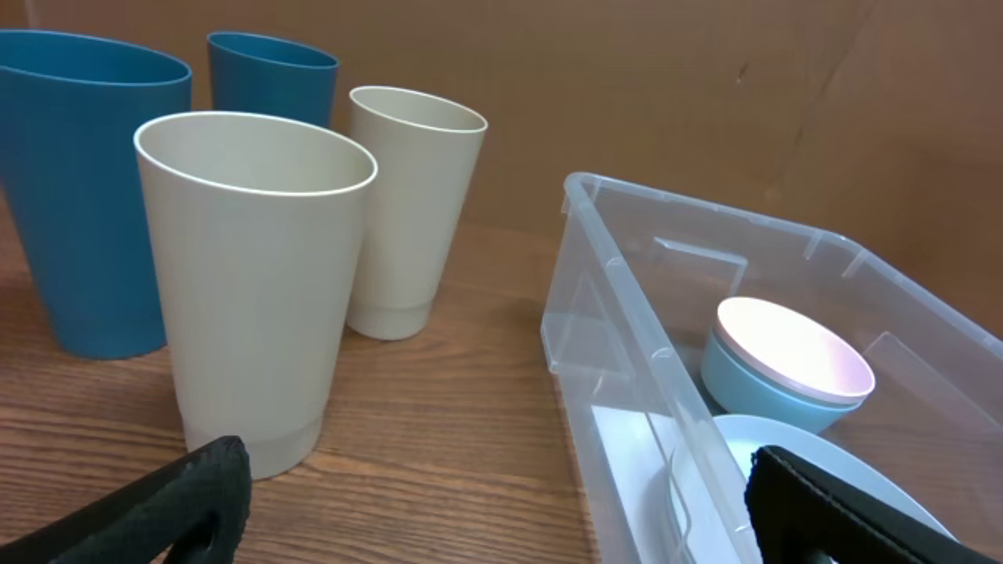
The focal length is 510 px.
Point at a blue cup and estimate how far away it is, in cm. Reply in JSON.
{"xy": [88, 86], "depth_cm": 22.1}
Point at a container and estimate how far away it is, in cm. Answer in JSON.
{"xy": [666, 251], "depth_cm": 43.6}
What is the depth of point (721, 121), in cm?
57.5
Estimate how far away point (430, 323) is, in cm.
41.8
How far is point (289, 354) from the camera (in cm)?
22.5
